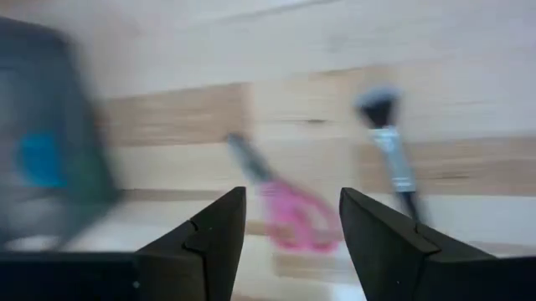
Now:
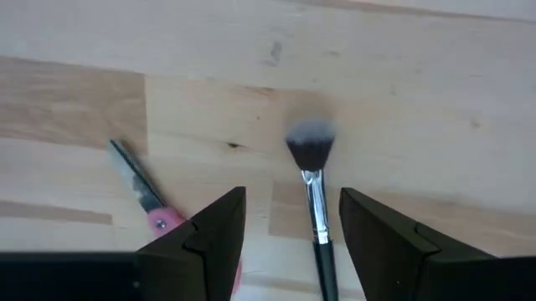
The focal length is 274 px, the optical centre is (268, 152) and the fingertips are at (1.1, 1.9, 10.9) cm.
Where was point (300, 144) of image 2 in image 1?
[369, 109]
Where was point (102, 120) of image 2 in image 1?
[222, 122]
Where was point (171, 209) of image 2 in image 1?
[277, 182]
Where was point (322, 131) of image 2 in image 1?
[384, 95]
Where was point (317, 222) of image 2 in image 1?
[396, 174]
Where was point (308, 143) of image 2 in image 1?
[374, 107]
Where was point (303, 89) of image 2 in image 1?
[365, 65]
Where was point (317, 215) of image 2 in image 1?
[396, 168]
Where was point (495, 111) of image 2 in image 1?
out of view
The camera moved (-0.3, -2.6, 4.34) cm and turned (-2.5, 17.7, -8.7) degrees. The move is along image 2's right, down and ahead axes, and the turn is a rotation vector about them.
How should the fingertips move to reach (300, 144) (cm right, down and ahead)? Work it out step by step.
In image 1: (369, 109)
Lens distortion: small
Without the rotation = (369, 109) rotated by (2.5, -17.7, 8.7) degrees = (287, 108)
Shift in y = 108 − 144 = -36 px
Pixels from centre = 108 − 152 = -44 px
Depth = (focal length × move down − pixels from centre × move ahead) / shift = (274 × (-2.6) − (-44) × 4.34) / (-36) = (-712.4 − (-190.96)) / (-36) = -521.44 / (-36) = 14.5 cm
Right of the camera = (x − centre x) × depth / focal length = (300 − 268) × 14.5 / 274 = 1.7 cm
Down from the camera = (y − centre y) × depth / focal length = (144 − 152) × 14.5 / 274 = -0.4 cm
From the fingertips = (right, down, depth) − fingertips = (1.7, -0.4, 14.5) − (1.1, 1.9, 10.9) = (0.6, -2.3, 3.6) cm
Is that point where the fingertips would close? no
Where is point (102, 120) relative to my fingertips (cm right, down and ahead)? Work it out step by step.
In image 1: (222, 122)
Lens distortion: small
Without the rotation = (222, 122) rotated by (2.5, -17.7, 8.7) degrees = (134, 92)
Shift in x = 134 − 102 = 32 px
Pixels from centre = 134 − 268 = -134 px
Depth = (focal length × move right − pixels from centre × move ahead) / shift = (274 × (-0.3) − (-134) × 4.34) / 32 = (-82.2 − (-581.56)) / 32 = 499.36 / 32 = 15.6 cm
Right of the camera = (x − centre x) × depth / focal length = (102 − 268) × 15.6 / 274 = -9.5 cm
Down from the camera = (y − centre y) × depth / focal length = (120 − 152) × 15.6 / 274 = -1.8 cm
From the fingertips = (right, down, depth) − fingertips = (-9.5, -1.8, 15.6) − (1.1, 1.9, 10.9) = (-10.6, -3.7, 4.7) cm
Is that point where the fingertips would close? no
